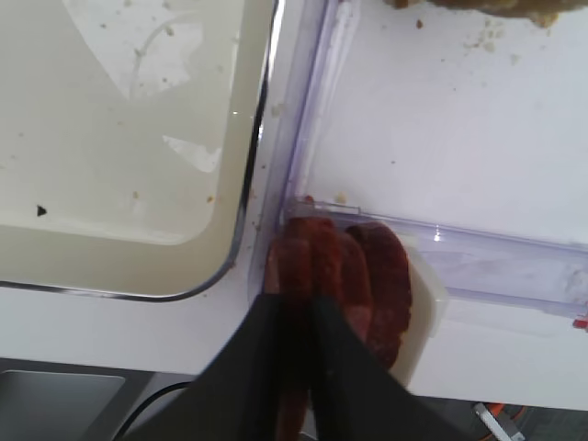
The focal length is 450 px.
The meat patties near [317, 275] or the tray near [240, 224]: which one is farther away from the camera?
The tray
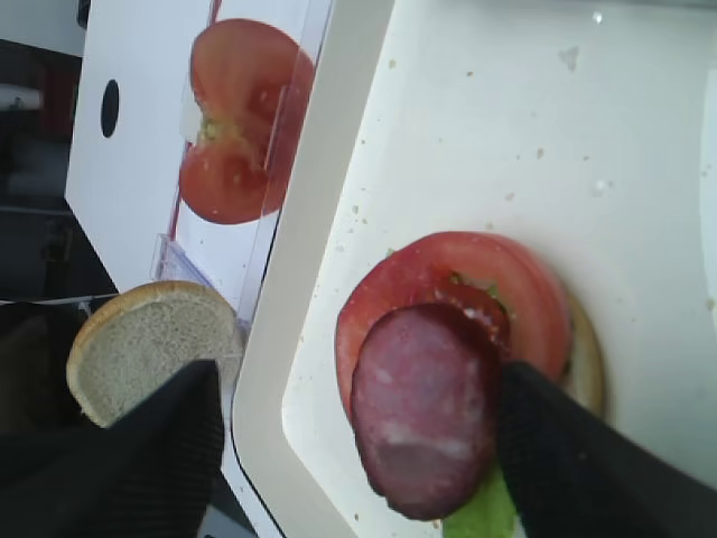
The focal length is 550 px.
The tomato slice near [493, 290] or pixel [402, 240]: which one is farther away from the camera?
Pixel [402, 240]
